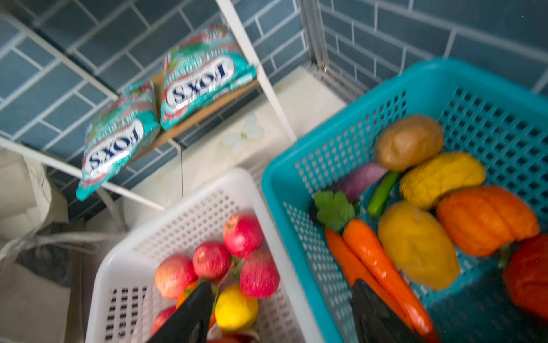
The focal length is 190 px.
How do I reposition the tool tip sideways and up or down so it's aimed at the white basket at (128, 303), in mm?
left by 217; down by 188
Please give the horizontal and the vertical move that line up the jaws with the teal basket at (491, 117). [mm]
right by 227; up by 52
Determine if the end effector, advanced 340 millimeters along its pointing direction, would still be short of the teal basket at (491, 117). Reply YES or NO.
NO
How far forward is the white basket at (128, 303), measured from the fingertips along where the gripper points, in mm? Digits only.
115
